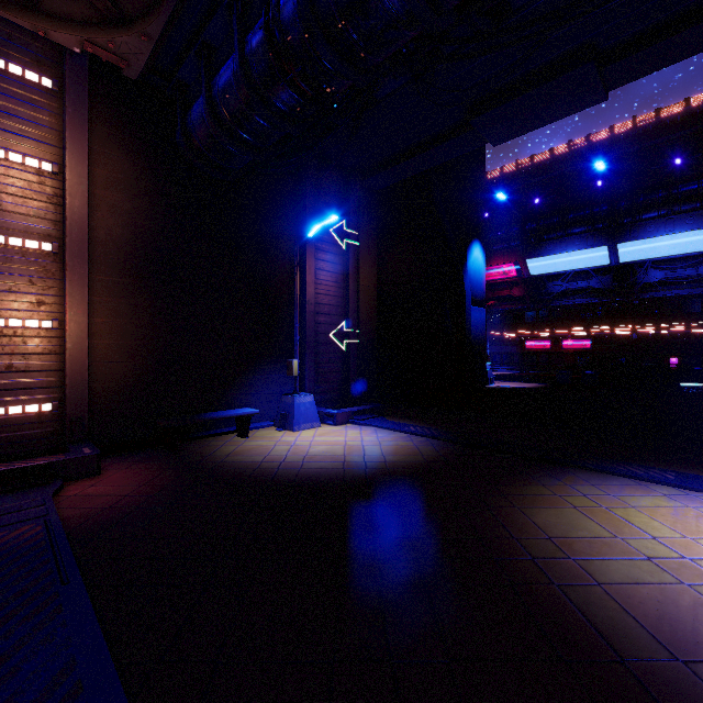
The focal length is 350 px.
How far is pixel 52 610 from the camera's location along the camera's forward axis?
3113 mm

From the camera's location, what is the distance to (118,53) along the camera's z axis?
694 cm

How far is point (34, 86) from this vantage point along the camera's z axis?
24.1ft

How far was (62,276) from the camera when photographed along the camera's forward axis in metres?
7.63

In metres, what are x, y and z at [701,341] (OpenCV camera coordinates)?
(28.65, -0.85, 28.78)

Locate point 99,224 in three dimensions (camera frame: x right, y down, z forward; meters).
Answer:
(-5.92, -2.98, 8.26)

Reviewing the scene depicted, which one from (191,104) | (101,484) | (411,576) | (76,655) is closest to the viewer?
(76,655)

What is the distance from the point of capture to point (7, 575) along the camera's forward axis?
3.60 metres

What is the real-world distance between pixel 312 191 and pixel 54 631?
1229 centimetres

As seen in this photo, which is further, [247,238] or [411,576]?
[247,238]

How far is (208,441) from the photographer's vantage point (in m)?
9.29

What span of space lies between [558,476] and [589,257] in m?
20.3

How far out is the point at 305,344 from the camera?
12.1 metres

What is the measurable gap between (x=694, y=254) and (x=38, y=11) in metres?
27.3

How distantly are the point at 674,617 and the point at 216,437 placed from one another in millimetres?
9251

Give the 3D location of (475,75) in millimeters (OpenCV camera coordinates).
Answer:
(3106, -6944, 8836)

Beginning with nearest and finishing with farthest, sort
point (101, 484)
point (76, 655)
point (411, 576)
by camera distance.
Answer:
1. point (76, 655)
2. point (411, 576)
3. point (101, 484)

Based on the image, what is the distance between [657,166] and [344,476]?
3980 cm

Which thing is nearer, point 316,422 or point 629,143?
point 316,422

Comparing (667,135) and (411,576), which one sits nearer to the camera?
(411,576)

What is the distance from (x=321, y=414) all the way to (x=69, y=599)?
27.6ft

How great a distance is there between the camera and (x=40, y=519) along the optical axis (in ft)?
15.8

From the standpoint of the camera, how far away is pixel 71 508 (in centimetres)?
531
